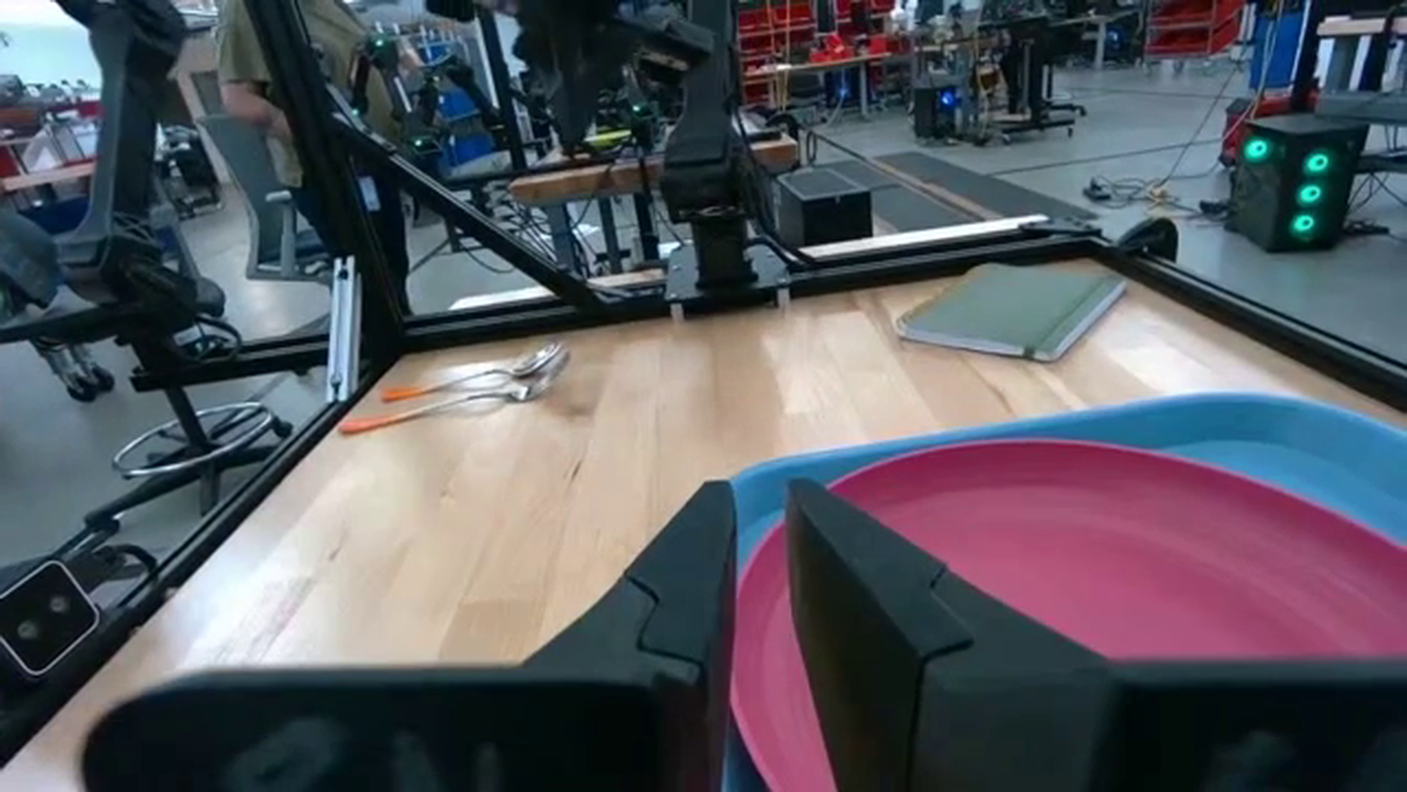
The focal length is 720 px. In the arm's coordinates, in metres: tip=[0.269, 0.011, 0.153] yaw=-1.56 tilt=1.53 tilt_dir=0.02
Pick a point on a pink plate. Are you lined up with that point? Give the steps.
Pink plate: pixel (1170, 559)
Where the gripper would land if lowered vertically: below the image
Error right in the image ~ 0.174 m
Error up in the image ~ 0.169 m
Image right, in the arm's axes = (cos(yaw), sin(yaw)) = (cos(-1.56), sin(-1.56)) = (0.011, -1.000)
Image up, in the arm's axes = (-sin(yaw), cos(yaw)) = (1.000, 0.011)
Move = error right * image right + error up * image up = 0.174 * (0.011, -1.000) + 0.169 * (1.000, 0.011) = (0.171, -0.172) m
New position = tip + move = (0.269, 0.011) + (0.171, -0.172) = (0.440, -0.161) m
Length of the move = sqrt(0.171**2 + (-0.172)**2) = 0.243 m
Lined up (within 0.02 m)? 0.243 >= 0.02, so no
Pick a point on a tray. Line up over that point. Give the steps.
Tray: pixel (1306, 447)
Where the gripper would land if lowered vertically: below the image
Error right in the image ~ 0.291 m
Error up in the image ~ 0.247 m
Image right, in the arm's axes = (cos(yaw), sin(yaw)) = (cos(-1.56), sin(-1.56)) = (0.011, -1.000)
Image up, in the arm's axes = (-sin(yaw), cos(yaw)) = (1.000, 0.011)
Move = error right * image right + error up * image up = 0.291 * (0.011, -1.000) + 0.247 * (1.000, 0.011) = (0.250, -0.288) m
New position = tip + move = (0.269, 0.011) + (0.250, -0.288) = (0.519, -0.277) m
Length of the move = sqrt(0.250**2 + (-0.288)**2) = 0.381 m
Lined up before the move (within 0.02 m)? 0.381 >= 0.02, so no
